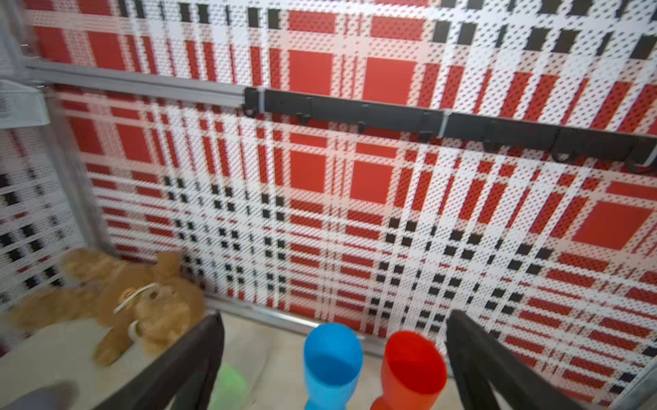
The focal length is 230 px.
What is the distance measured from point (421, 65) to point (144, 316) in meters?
0.611

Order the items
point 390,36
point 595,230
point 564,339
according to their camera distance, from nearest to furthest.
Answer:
1. point 390,36
2. point 595,230
3. point 564,339

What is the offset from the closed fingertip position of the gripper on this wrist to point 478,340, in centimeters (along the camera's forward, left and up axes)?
(-1.9, -4.9, 0.8)

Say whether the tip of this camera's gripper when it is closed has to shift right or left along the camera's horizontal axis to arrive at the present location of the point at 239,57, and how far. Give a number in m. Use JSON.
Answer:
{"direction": "left", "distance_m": 0.139}

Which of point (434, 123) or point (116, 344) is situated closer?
point (434, 123)

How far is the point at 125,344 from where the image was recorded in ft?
1.475

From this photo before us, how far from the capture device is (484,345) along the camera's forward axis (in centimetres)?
7.4

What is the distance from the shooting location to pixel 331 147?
0.383 meters

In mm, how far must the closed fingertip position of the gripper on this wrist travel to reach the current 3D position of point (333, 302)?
471

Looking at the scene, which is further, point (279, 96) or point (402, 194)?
point (402, 194)

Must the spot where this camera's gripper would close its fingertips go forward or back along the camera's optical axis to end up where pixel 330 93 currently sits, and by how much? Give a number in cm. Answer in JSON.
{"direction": "forward", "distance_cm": 24.9}

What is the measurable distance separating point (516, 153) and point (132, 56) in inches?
24.27

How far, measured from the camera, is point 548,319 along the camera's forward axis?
426mm

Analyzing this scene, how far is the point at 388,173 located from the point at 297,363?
0.409 m

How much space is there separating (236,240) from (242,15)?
0.389 meters

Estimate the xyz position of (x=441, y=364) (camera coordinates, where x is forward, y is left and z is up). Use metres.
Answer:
(0.340, -0.165, -0.225)

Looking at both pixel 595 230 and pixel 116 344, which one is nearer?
pixel 595 230

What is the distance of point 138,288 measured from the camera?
47.6 centimetres

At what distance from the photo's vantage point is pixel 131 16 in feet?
1.155

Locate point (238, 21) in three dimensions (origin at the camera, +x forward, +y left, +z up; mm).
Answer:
(328, 131, 241)

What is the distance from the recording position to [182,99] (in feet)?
1.309

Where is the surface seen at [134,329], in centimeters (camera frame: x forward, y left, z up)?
(42.9, 36.6, -22.3)

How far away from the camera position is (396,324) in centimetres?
52.6

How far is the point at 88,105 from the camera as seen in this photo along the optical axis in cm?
44.3

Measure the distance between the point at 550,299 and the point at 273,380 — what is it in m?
0.528

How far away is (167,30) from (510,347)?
2.677 feet

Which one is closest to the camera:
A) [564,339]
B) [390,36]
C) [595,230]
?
[390,36]
